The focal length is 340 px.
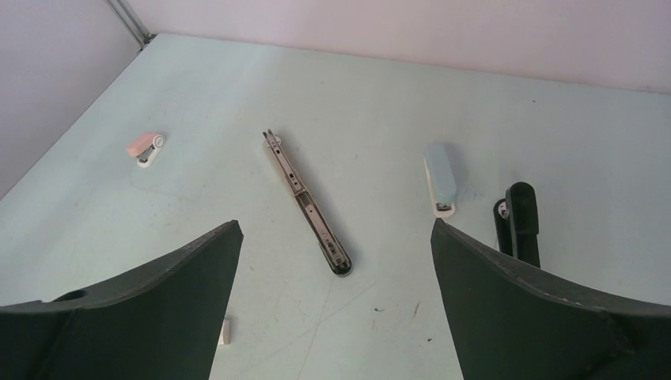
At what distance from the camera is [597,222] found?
0.434m

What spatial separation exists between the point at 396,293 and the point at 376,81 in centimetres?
38.7

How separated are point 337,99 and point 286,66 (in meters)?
0.156

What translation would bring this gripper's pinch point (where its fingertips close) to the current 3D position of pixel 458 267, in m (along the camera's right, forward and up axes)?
(0.043, -0.033, -0.009)

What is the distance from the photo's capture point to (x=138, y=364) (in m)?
0.073

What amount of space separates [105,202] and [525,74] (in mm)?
762

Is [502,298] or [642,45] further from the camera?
[642,45]

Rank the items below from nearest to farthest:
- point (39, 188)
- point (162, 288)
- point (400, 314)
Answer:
point (162, 288) < point (400, 314) < point (39, 188)

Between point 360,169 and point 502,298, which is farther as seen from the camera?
point 360,169

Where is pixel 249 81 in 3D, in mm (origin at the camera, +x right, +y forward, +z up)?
(-181, 697, 223)

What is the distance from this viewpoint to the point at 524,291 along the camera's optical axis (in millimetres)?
77

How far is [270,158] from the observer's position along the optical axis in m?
0.581

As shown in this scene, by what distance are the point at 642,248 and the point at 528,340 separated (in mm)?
471

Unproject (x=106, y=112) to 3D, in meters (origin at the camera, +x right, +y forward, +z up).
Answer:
(-0.499, 0.728, 0.166)

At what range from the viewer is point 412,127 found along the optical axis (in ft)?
1.854

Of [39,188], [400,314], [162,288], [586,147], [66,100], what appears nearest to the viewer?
[162,288]

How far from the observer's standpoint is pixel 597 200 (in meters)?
0.450

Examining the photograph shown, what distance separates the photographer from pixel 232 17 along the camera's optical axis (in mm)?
727

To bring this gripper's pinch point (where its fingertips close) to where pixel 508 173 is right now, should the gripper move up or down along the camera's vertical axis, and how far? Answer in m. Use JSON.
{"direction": "up", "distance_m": 0.041}

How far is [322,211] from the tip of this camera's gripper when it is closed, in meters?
0.364

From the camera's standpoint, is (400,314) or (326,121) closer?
(400,314)

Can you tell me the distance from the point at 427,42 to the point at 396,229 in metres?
0.348

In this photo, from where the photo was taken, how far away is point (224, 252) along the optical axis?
0.127 m

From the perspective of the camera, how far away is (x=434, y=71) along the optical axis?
2.042 ft

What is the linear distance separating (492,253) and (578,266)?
0.400m

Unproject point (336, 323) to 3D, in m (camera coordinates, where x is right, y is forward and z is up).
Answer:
(-0.002, 0.427, -0.167)

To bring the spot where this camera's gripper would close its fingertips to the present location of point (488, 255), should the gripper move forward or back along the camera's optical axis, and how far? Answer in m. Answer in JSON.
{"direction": "back", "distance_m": 0.047}
